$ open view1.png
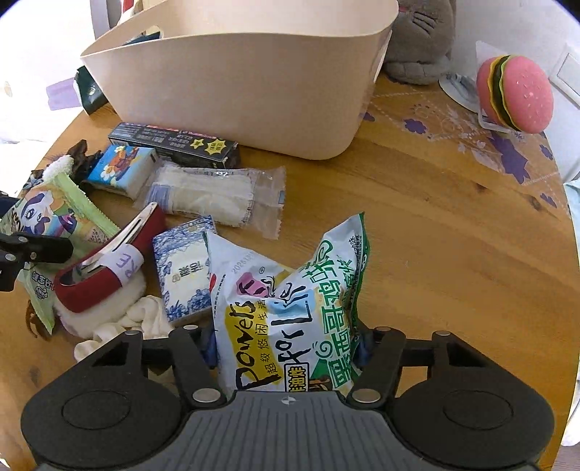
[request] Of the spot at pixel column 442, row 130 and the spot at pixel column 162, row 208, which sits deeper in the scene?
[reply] The spot at pixel column 442, row 130.
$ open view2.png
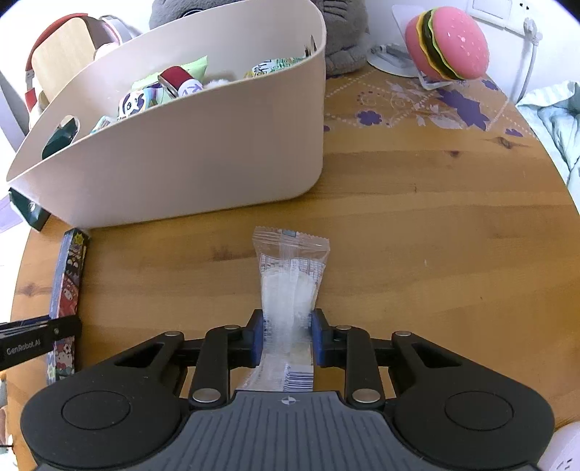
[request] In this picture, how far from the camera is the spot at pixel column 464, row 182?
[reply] 0.186 metres.
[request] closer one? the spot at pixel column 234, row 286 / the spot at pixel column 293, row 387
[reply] The spot at pixel column 293, row 387.
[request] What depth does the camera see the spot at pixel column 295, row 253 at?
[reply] 0.156 metres.
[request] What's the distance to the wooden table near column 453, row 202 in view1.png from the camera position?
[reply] 0.194 metres.
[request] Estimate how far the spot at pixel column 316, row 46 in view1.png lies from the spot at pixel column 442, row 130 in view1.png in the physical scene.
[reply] 0.192 metres.
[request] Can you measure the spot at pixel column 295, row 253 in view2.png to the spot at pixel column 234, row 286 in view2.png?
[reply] 0.055 metres.
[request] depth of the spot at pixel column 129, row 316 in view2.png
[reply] 0.190 metres.
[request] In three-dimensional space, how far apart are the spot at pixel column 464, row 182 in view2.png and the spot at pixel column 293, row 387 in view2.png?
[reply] 0.199 metres.
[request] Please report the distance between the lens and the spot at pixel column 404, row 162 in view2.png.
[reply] 0.202 metres.
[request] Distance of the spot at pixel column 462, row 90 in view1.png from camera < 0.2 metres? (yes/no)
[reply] No.
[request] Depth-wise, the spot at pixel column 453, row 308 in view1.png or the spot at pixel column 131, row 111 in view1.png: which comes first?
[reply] The spot at pixel column 453, row 308 in view1.png.
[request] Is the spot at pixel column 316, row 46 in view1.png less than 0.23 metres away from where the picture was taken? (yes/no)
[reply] Yes.
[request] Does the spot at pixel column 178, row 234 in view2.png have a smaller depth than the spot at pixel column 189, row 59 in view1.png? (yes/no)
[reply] No.
